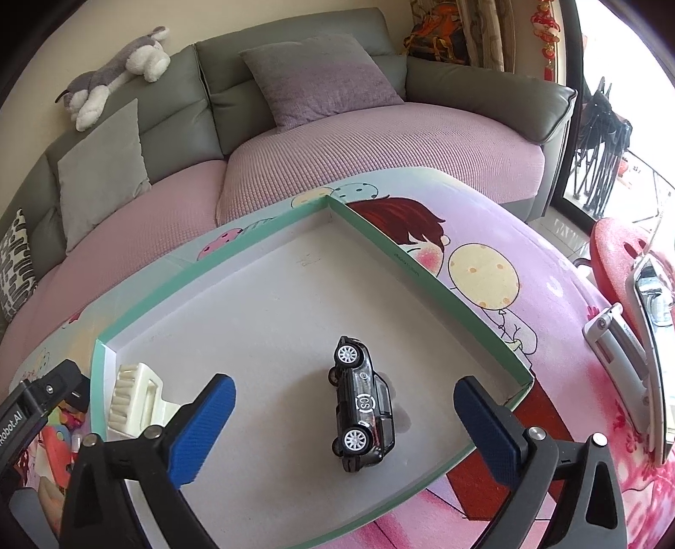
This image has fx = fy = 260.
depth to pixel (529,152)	49 centimetres
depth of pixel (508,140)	48 centimetres
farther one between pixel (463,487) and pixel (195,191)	pixel (195,191)
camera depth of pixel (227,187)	48 centimetres
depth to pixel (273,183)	41 centimetres
